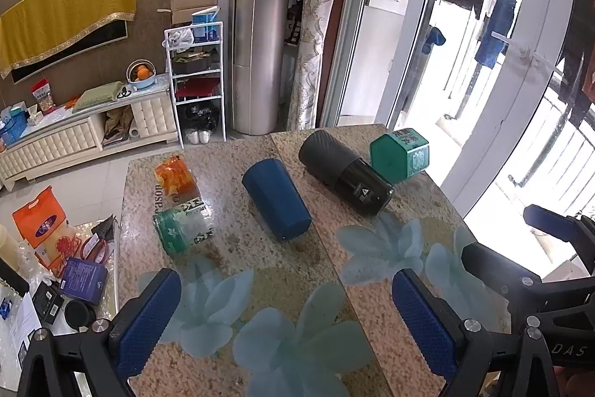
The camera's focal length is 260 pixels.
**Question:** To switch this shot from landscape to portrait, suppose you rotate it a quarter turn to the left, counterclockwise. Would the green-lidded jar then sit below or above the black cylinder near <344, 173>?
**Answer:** Below

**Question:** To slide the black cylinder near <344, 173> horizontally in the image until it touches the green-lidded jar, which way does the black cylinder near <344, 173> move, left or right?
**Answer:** Left

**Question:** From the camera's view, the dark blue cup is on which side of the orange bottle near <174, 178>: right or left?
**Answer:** Right

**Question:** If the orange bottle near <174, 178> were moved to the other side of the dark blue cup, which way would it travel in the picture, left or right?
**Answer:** Right

